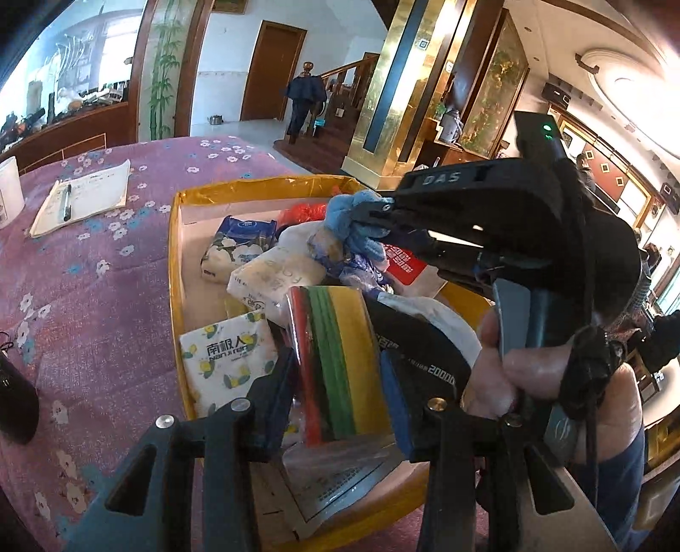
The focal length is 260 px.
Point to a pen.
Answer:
[68,204]

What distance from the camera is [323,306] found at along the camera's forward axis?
12.4cm

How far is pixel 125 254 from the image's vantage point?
0.652 ft

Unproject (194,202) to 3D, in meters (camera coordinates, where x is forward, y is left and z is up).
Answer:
(0.240, 0.155, 0.091)

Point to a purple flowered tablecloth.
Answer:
(85, 276)

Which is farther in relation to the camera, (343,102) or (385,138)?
(343,102)

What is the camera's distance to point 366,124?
1839 mm

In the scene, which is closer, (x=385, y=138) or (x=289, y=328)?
(x=289, y=328)

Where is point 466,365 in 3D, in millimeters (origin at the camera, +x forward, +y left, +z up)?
(140, -77, -48)

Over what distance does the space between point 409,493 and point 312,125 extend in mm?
3488

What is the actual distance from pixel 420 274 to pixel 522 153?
0.475ft

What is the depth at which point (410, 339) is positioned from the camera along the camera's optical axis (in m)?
0.145

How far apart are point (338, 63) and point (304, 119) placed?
242.0cm

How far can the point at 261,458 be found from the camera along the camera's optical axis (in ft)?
0.206

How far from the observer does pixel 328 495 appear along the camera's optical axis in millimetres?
102

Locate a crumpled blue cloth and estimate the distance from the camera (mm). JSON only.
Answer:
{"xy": [340, 218], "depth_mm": 198}

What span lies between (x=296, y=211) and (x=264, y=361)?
17.3cm

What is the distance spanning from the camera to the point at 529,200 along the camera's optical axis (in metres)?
0.072

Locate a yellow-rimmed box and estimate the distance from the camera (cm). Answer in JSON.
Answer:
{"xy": [174, 272], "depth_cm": 15.8}

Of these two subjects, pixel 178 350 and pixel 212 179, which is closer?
pixel 178 350

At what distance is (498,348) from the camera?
10.4cm
